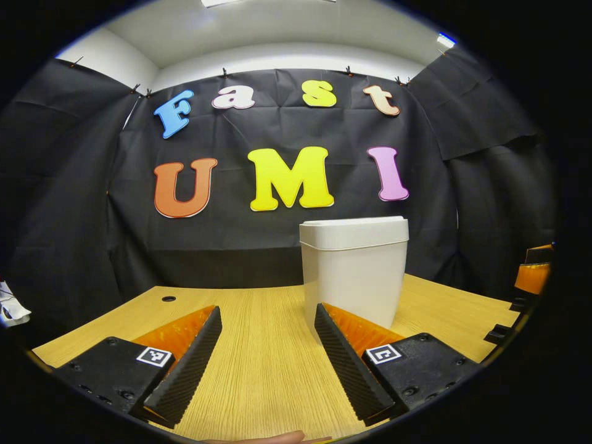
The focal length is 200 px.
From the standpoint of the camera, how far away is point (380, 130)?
33.21 inches

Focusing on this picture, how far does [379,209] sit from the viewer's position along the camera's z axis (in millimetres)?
789

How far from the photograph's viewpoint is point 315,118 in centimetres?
81.1

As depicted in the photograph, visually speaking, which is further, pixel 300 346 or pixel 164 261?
pixel 164 261

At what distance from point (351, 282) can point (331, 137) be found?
0.760 metres

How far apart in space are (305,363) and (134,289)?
80.1 cm

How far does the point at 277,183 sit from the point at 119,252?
763mm

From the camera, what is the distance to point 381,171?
0.805 m

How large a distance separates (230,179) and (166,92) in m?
0.813

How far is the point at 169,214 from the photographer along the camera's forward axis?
0.663 metres

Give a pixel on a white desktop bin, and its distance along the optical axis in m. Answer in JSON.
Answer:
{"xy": [354, 271], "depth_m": 0.278}

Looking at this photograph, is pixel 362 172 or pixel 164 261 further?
pixel 362 172

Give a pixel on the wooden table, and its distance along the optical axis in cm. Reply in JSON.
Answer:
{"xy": [266, 363], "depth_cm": 24.6}

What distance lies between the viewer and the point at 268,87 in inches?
31.03

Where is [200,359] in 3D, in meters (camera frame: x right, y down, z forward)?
(-0.051, 0.091, 0.077)

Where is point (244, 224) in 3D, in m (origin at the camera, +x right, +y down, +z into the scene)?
(-0.190, 0.011, 0.709)

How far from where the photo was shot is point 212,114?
0.739 metres

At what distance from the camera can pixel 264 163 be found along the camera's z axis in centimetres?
74.9

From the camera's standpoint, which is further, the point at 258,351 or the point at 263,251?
the point at 263,251
